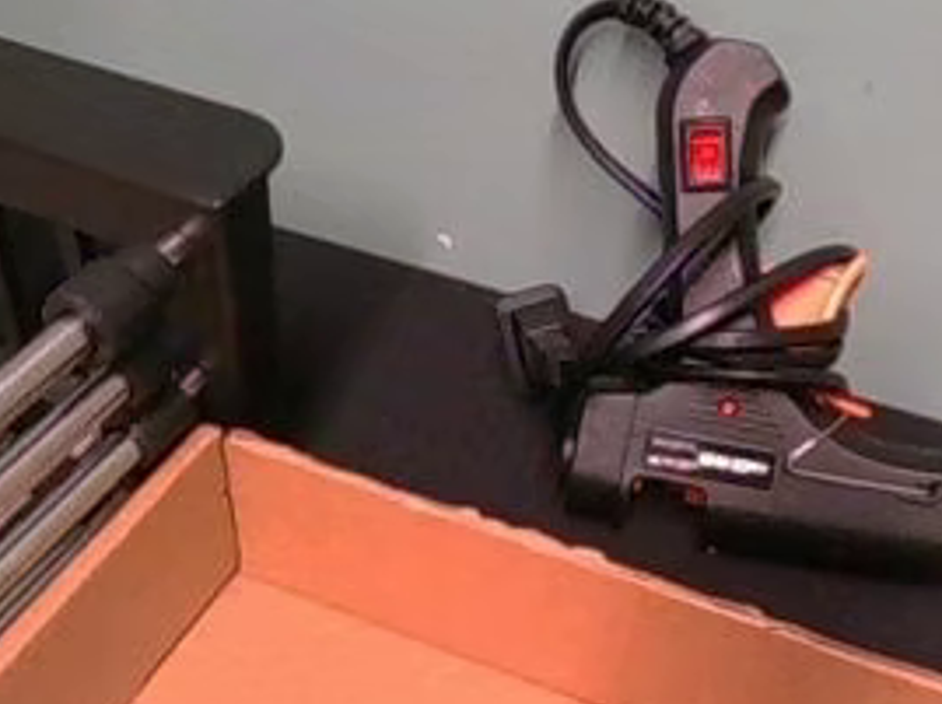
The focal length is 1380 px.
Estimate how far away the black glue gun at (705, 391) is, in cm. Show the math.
Physical size: about 8.2 cm
Endpoints: (565, 492), (866, 276)
Size in pixels = sqrt((866 - 565)^2 + (492 - 276)^2) = 370 px
Depth = focal length * physical size / size in pixels = 1380 * 8.2 / 370 = 30.6 cm
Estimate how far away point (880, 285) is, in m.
0.33
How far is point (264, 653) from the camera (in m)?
0.28
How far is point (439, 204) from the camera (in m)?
0.37
